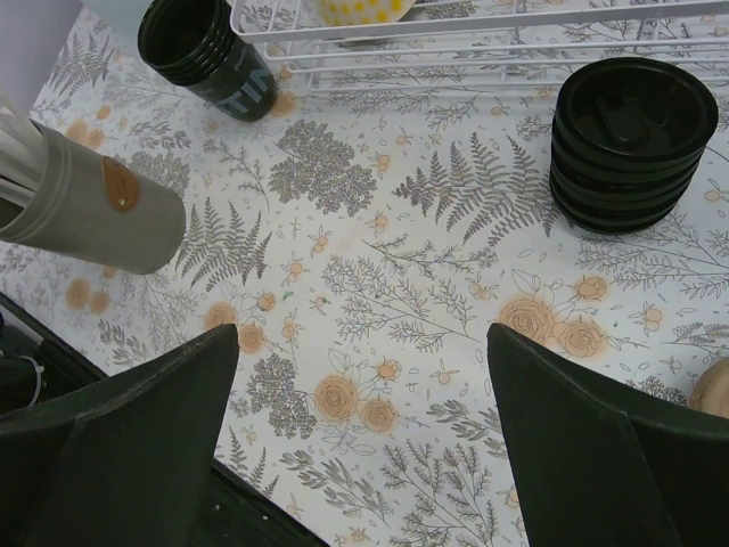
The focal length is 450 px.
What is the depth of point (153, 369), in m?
0.10
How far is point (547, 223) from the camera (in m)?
0.36
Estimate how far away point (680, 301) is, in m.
0.32
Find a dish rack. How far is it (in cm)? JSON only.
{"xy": [457, 46], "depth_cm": 41.8}
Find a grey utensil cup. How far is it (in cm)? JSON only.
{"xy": [95, 211], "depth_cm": 39.5}
